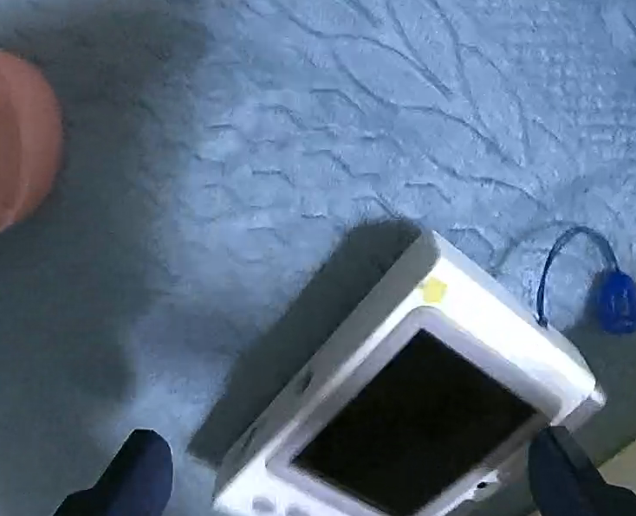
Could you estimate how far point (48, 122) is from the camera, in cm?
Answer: 10.4 cm
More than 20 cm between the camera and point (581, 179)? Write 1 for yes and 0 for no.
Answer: 0
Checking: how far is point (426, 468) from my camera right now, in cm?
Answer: 10.3 cm
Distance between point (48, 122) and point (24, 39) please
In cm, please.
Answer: 2.2 cm
